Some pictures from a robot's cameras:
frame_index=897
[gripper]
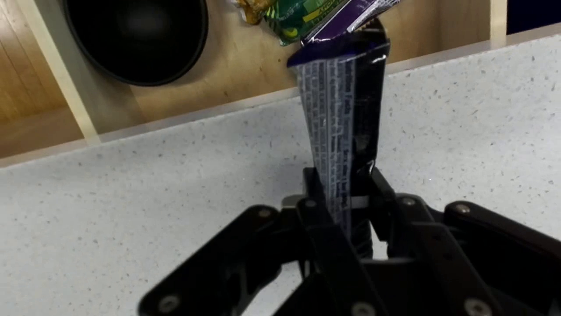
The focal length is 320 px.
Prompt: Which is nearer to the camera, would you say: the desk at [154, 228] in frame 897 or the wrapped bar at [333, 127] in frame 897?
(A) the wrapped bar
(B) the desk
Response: A

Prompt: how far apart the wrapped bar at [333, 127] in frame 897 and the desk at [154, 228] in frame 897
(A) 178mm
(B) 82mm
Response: A

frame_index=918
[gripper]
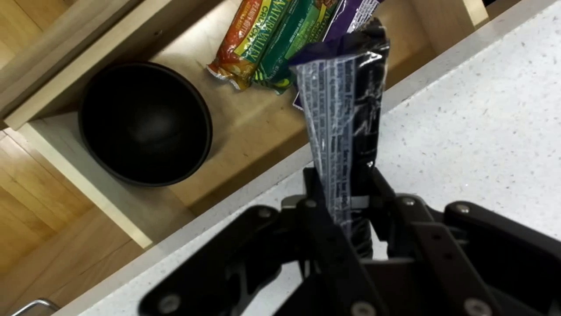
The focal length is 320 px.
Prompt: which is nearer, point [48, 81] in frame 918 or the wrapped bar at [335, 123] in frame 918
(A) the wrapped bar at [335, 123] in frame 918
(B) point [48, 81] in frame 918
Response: A

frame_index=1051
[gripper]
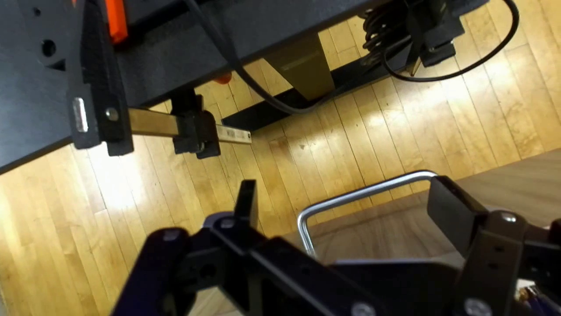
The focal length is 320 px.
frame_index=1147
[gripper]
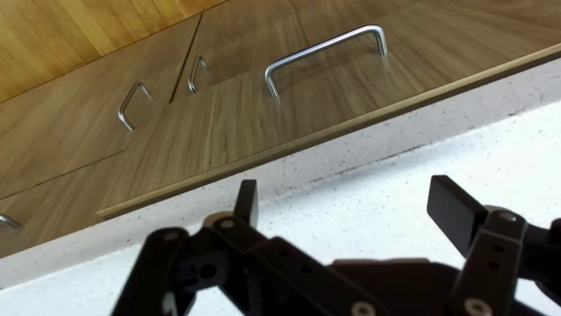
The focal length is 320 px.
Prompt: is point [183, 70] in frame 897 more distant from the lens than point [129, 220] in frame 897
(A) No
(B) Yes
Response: B

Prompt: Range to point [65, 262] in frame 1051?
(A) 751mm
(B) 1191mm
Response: B

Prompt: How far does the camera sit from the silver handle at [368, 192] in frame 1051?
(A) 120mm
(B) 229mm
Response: B

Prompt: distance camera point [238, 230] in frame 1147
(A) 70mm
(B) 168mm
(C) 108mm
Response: C

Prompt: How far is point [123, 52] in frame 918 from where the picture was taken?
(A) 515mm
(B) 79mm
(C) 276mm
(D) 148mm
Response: C

